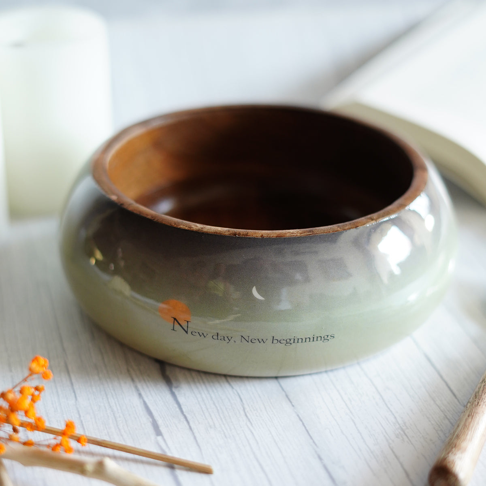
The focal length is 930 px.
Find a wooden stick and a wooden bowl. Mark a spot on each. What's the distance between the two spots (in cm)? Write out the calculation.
Wooden stick: pixel (133, 450), depth ≈ 37.9 cm
Wooden bowl: pixel (256, 240), depth ≈ 38.4 cm
Difference in the image plane ≈ 9.9 cm
Depth difference = 38.4 − 37.9 = 0.5 cm
Distance = √(difference in the image plane² + depth difference²) = √(9.9² + 0.5²) = 9.9 cm
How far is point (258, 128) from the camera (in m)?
0.527
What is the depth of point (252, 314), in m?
0.384
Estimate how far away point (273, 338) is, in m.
0.389
